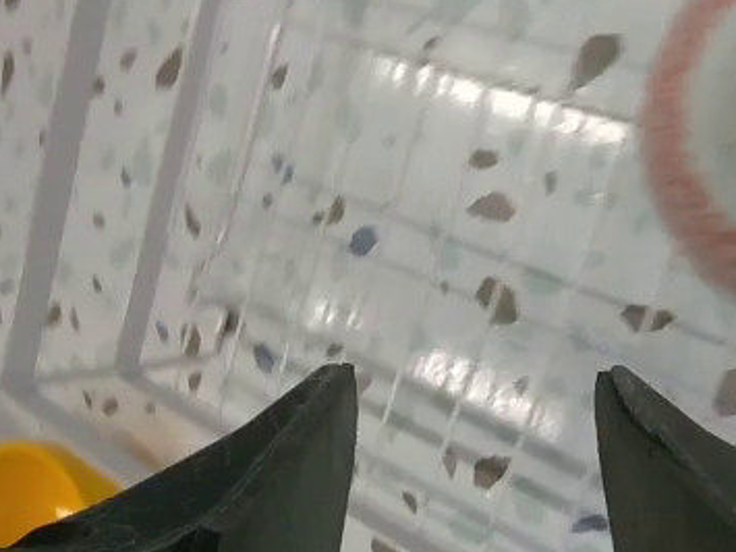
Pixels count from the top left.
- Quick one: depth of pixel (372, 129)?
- 0.364 m
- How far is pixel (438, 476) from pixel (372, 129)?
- 0.154 m
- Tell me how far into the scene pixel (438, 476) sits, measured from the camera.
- 0.350 m
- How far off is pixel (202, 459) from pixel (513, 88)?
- 0.256 m
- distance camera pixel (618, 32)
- 0.298 m
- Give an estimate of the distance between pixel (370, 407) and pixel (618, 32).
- 0.191 m
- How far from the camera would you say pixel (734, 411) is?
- 0.277 m
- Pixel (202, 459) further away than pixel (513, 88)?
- no
